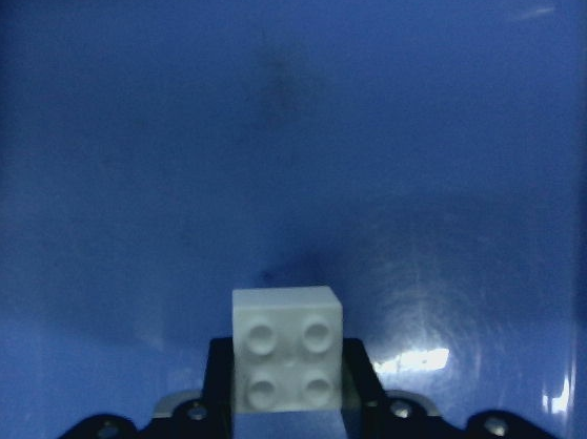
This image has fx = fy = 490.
Input: narrower than 2 cm, the block near (x=286, y=328)? (yes/no)
Output: no
Input: For this image, determine the depth of the block near (x=286, y=328). Answer in cm.
Output: approx. 13.9 cm
